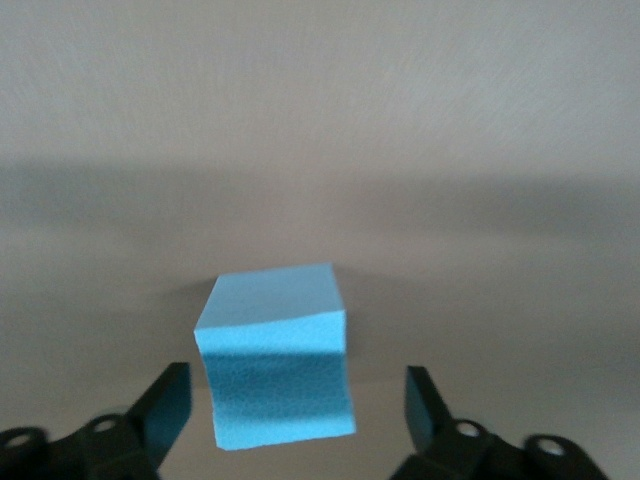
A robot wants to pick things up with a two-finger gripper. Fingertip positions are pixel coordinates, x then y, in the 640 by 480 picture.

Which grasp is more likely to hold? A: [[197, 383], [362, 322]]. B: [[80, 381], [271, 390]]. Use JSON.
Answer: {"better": "A", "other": "finger_hits_object"}

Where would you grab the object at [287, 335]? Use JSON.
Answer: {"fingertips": [[196, 354], [363, 335]]}

